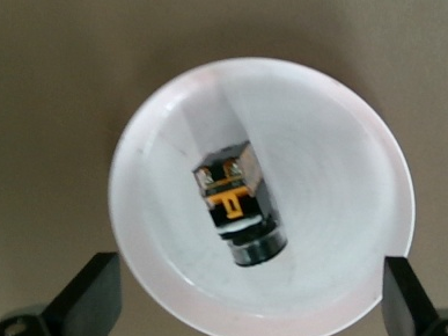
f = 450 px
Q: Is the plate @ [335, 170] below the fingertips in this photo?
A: No
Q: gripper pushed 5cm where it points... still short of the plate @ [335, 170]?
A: Yes
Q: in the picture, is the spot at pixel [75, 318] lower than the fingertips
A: Yes
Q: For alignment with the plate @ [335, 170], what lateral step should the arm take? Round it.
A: Right 4cm
